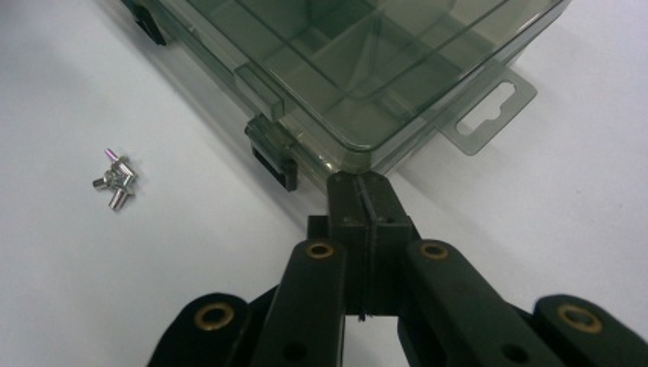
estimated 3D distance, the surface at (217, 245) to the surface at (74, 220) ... 0.070 metres
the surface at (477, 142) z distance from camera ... 0.121 metres
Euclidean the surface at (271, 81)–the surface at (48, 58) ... 0.166 metres
